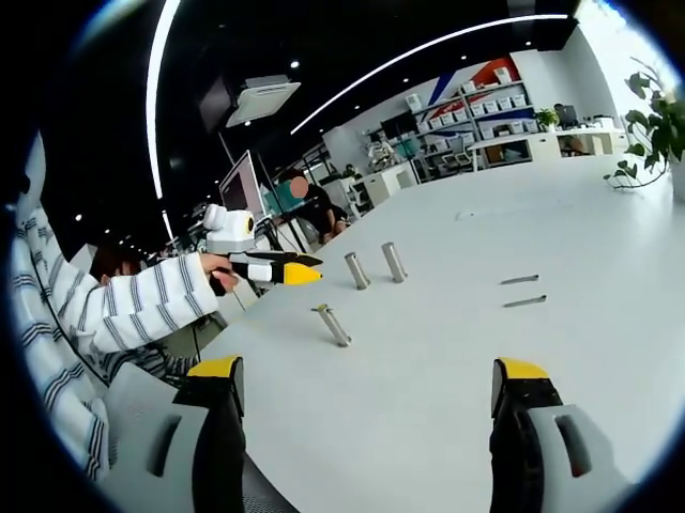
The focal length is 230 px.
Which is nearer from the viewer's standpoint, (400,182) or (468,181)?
(468,181)

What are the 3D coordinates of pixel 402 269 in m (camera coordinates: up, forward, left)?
(-0.013, 0.358, -0.072)

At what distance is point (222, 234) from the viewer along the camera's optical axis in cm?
27.7

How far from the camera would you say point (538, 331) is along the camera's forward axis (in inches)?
6.26

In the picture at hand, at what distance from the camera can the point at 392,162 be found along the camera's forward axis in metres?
4.272

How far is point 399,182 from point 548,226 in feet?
12.020

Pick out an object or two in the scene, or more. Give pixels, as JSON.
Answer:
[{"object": "striped sleeve", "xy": [119, 310]}]

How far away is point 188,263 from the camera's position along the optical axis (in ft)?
0.863

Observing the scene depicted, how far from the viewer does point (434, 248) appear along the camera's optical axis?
1.356 ft

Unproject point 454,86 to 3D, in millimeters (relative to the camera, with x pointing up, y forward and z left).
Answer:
(3988, 3639, -2189)

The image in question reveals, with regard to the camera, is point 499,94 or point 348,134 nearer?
point 499,94

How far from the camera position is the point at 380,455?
0.130 meters

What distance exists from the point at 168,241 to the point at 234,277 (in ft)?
17.617

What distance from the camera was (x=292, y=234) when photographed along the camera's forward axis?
212.0 centimetres

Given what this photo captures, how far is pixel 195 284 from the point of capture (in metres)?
0.265

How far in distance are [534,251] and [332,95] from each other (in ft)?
16.305

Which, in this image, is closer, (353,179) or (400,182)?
(400,182)

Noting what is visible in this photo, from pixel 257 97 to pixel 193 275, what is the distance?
125.05 inches
